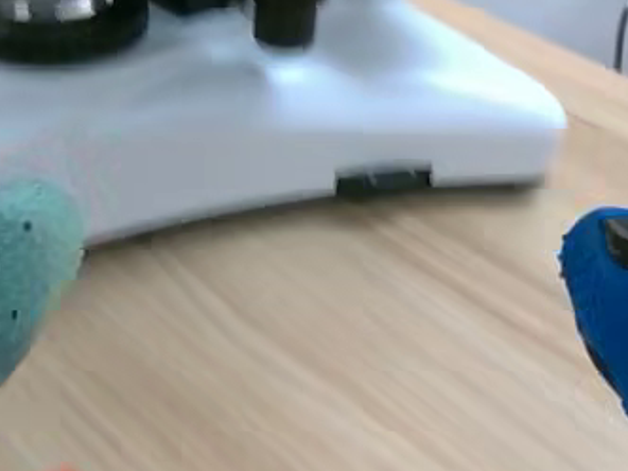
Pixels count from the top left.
larger camera distance point <345, 462> or point <549, 152>	point <549, 152>
point <348, 12> depth value	31.6 cm
point <479, 125> vs point <82, 59> closest	point <82, 59>
camera range to point <72, 70>	24.0 cm
